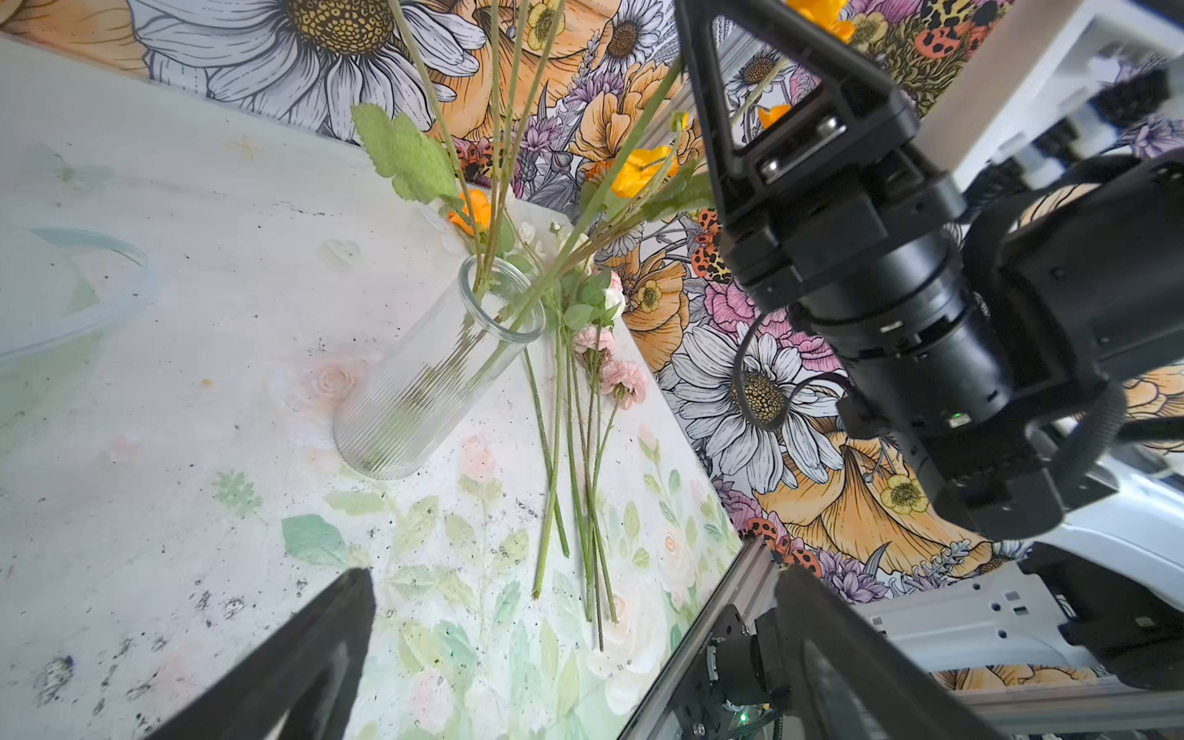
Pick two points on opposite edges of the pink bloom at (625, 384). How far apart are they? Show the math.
Actual size ≈ 7.1 cm
Opposite edges: (601, 379), (646, 389)
Size in the image = √((646 - 601)² + (389 - 379)²) = 46 px
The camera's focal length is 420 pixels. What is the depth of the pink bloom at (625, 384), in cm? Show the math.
Depth = focal length · actual size / size in the image = 420 · 7.1 / 46 = 64.8 cm
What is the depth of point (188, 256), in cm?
34.5
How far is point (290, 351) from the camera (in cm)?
36.5
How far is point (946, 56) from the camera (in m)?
0.591
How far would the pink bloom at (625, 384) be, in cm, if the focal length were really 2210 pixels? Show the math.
Depth = focal length · actual size / size in the image = 2210 · 7.1 / 46 = 341.1 cm
